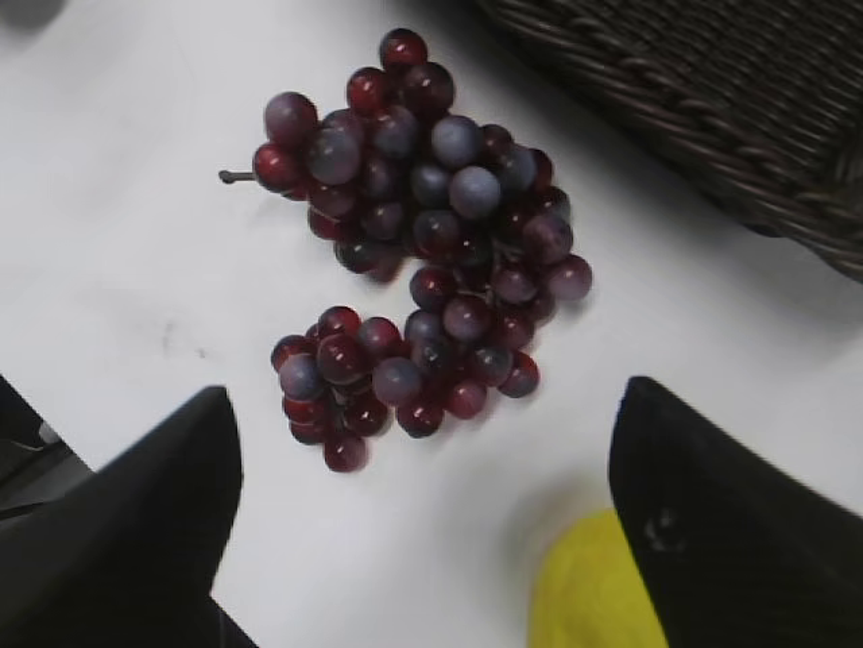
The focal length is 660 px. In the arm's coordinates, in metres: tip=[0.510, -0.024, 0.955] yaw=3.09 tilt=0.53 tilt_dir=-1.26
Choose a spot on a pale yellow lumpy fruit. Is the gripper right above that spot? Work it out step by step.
Pale yellow lumpy fruit: at (591, 601)
Going straight down, the gripper lands at: (488, 389)
Offset right in the image ~ 0.034 m
Offset up in the image ~ -0.068 m
Image right, in the arm's axes = (cos(yaw), sin(yaw)) = (cos(3.09), sin(3.09)) = (-0.999, 0.052)
Image up, in the arm's axes = (-sin(yaw), cos(yaw)) = (-0.052, -0.999)
Move = offset right * image right + offset up * image up = 0.034 * (-0.999, 0.052) + (-0.068) * (-0.052, -0.999) = (-0.030, 0.070) m
Goal = tip + move = (0.510, -0.024) + (-0.030, 0.070) = (0.480, 0.046) m
Distance to move = sqrt((-0.030)**2 + 0.070**2) = 0.076 m
Lined up (within 0.02 m)? 0.076 >= 0.02, so no
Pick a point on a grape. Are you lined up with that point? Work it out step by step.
Grape: at (289, 114)
Going straight down, the gripper lands at: (488, 389)
Offset right in the image ~ -0.064 m
Offset up in the image ~ 0.095 m
Image right, in the arm's axes = (cos(yaw), sin(yaw)) = (cos(3.09), sin(3.09)) = (-0.999, 0.052)
Image up, in the arm's axes = (-sin(yaw), cos(yaw)) = (-0.052, -0.999)
Move = offset right * image right + offset up * image up = -0.064 * (-0.999, 0.052) + 0.095 * (-0.052, -0.999) = (0.059, -0.098) m
Goal = tip + move = (0.510, -0.024) + (0.059, -0.098) = (0.569, -0.122) m
Distance to move = sqrt(0.059**2 + (-0.098)**2) = 0.114 m
Lined up (within 0.02 m)? 0.114 >= 0.02, so no
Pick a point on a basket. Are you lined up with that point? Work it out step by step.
Basket: at (742, 91)
Going straight down, the gripper lands at: (488, 389)
Offset right in the image ~ 0.099 m
Offset up in the image ~ 0.118 m
Image right, in the arm's axes = (cos(yaw), sin(yaw)) = (cos(3.09), sin(3.09)) = (-0.999, 0.052)
Image up, in the arm's axes = (-sin(yaw), cos(yaw)) = (-0.052, -0.999)
Move = offset right * image right + offset up * image up = 0.099 * (-0.999, 0.052) + 0.118 * (-0.052, -0.999) = (-0.105, -0.113) m
Goal = tip + move = (0.510, -0.024) + (-0.105, -0.113) = (0.405, -0.137) m
Distance to move = sqrt((-0.105)**2 + (-0.113)**2) = 0.154 m
Lined up (within 0.02 m)? 0.154 >= 0.02, so no
